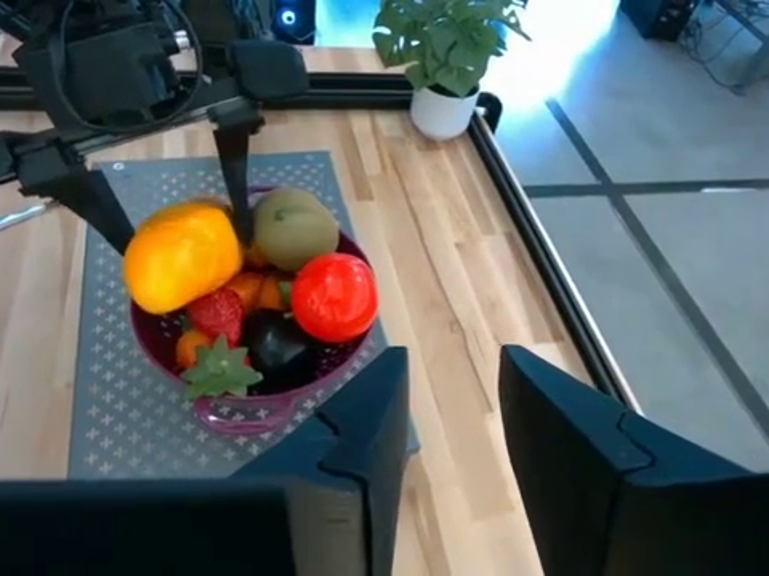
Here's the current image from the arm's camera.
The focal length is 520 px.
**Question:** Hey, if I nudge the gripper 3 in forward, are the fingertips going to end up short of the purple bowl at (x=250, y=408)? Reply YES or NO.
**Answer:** YES

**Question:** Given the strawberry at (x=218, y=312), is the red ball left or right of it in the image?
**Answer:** right

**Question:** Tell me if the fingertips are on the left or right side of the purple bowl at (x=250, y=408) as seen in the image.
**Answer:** right

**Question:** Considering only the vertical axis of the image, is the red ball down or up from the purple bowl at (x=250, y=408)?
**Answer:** up

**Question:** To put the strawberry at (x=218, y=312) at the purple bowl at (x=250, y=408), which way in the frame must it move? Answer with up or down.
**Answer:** down

